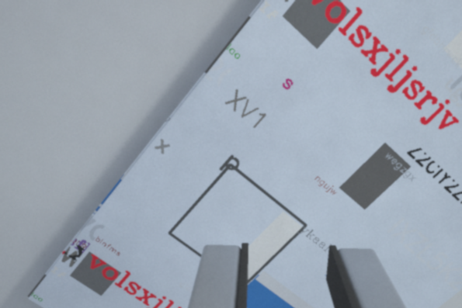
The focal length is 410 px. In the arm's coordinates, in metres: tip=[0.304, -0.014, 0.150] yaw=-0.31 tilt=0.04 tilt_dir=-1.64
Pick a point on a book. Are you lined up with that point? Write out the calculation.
Book: pixel (301, 181)
Where the gripper would land: (276, 181)
Gap right in the picture ≈ 0.010 m
Gap up in the picture ≈ 0.000 m
Picture right, in the arm's axes = (cos(yaw), sin(yaw)) = (cos(-0.31), sin(-0.31)) = (0.952, -0.305)
Picture up, in the arm's axes = (-sin(yaw), cos(yaw)) = (0.305, 0.952)
Move = gap right * picture right + gap up * picture up = 0.010 * (0.952, -0.305) + 0.000 * (0.305, 0.952) = (0.010, -0.003) m
New position = tip + move = (0.304, -0.014) + (0.010, -0.003) = (0.314, -0.017) m
Length of the move = sqrt(0.010^2 + (-0.003)^2) = 0.010 m
Lined up (within 0.02 m)? 0.010 < 0.02, so yes
